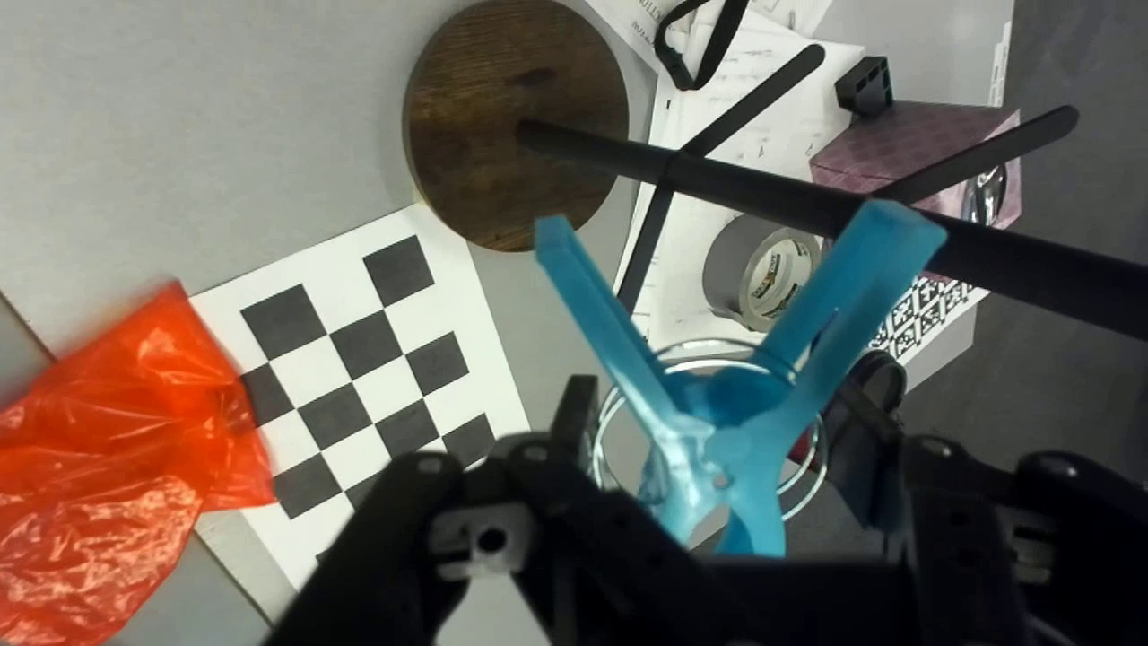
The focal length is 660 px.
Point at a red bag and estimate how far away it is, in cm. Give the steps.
Position in the image: (133, 451)
Edges: (34, 382), (166, 575)
Span in pixels = √((166 − 34)² + (575 − 382)²) = 234 px
True span ≈ 13.9 cm
Distance = focal length × true span / span in pixels = 660 × 13.9 / 234 = 39.2 cm
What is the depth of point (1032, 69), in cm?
208.3
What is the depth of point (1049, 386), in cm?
311.0
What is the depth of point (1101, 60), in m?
2.292
